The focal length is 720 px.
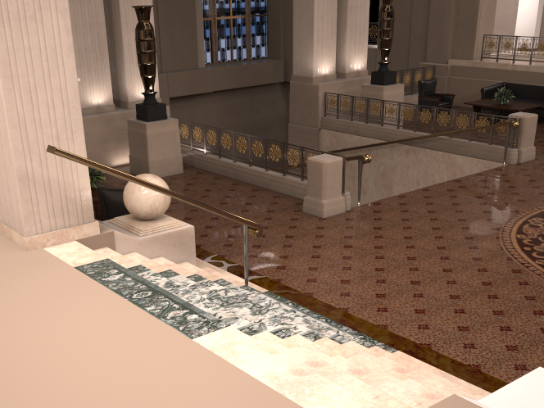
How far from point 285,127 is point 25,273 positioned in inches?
813

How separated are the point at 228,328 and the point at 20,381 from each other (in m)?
1.44

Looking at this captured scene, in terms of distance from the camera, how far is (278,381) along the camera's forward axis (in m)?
4.23

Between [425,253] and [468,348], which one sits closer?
[468,348]

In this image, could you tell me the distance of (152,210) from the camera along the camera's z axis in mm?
7528

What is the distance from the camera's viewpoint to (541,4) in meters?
22.2

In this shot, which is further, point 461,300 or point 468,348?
point 461,300

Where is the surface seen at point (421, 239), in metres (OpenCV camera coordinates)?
(1.96, 0.48, 9.63)

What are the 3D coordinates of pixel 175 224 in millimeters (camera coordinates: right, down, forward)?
(-1012, 218, 7621)

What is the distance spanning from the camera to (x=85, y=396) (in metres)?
4.07

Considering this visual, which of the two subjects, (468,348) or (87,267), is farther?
(468,348)

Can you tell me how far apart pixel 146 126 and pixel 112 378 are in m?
8.82

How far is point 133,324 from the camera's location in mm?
5001

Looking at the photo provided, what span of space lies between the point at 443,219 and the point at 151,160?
205 inches

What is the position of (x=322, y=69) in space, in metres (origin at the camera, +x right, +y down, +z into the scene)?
(1.13, -3.00, 17.22)

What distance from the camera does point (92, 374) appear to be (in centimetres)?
433

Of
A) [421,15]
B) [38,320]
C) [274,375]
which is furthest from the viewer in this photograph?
[421,15]

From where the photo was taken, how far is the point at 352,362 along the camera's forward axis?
4989mm

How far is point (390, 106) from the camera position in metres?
15.6

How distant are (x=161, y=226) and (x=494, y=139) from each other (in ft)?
32.7

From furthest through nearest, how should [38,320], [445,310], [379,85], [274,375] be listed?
1. [379,85]
2. [445,310]
3. [38,320]
4. [274,375]

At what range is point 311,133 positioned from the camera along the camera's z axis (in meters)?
17.3

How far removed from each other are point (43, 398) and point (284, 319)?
2413 millimetres
